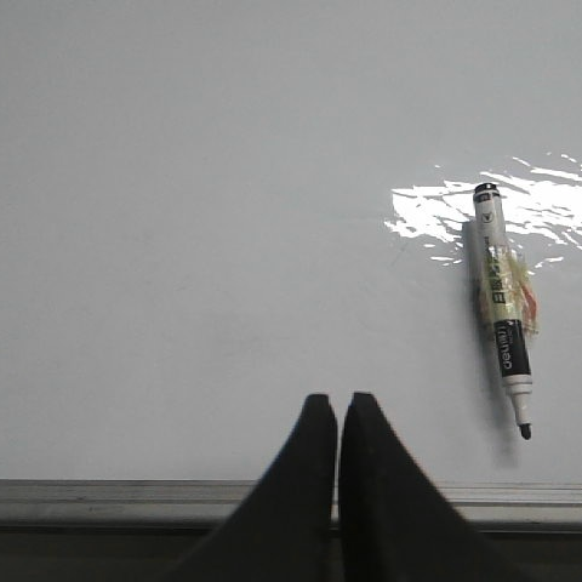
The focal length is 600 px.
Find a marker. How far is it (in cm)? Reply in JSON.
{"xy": [503, 312], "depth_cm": 29.8}
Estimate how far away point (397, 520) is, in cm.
7.3
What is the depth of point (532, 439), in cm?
29.9
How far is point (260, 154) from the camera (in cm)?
36.8
